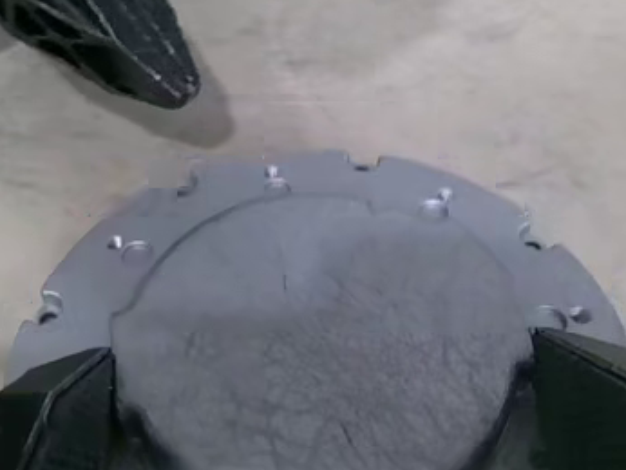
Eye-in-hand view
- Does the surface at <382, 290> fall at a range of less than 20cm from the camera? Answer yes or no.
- Yes.
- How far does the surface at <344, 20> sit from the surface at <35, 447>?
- Around 176mm.
